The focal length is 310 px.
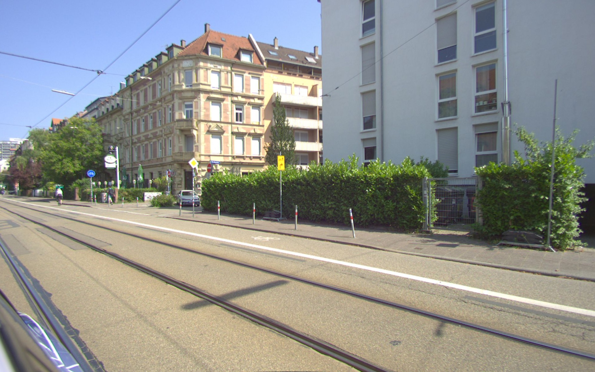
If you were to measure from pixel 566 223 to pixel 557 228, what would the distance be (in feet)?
0.87

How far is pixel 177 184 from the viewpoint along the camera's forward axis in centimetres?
3414

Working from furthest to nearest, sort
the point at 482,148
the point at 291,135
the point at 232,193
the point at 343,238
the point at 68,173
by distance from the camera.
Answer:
1. the point at 68,173
2. the point at 291,135
3. the point at 232,193
4. the point at 482,148
5. the point at 343,238

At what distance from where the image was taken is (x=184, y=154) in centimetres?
3455

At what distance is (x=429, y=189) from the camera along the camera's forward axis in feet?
33.0

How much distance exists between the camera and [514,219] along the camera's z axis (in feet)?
27.1

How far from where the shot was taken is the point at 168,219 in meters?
17.8

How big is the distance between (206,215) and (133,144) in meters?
30.5

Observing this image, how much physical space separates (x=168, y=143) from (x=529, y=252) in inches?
1398

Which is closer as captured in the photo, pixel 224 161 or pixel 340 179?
pixel 340 179

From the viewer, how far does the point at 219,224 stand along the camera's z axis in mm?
14381

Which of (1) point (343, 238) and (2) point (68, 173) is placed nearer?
(1) point (343, 238)

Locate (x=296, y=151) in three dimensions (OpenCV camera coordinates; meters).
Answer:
(0.42, -4.00, 37.65)

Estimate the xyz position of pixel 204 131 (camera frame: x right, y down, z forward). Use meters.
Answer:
(-9.72, -5.75, 34.02)

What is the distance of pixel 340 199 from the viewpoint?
1222 centimetres

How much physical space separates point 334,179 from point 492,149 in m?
7.64

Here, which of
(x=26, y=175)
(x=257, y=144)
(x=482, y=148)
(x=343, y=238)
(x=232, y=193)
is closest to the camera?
(x=343, y=238)

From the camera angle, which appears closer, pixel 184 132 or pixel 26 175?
pixel 184 132

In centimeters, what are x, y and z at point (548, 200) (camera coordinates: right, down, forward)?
(647, 38, 783)

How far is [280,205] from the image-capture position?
562 inches

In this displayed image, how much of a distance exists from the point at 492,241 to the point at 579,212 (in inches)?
79.3

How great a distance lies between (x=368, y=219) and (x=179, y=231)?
7.22 m

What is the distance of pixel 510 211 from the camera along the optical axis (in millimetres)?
8351
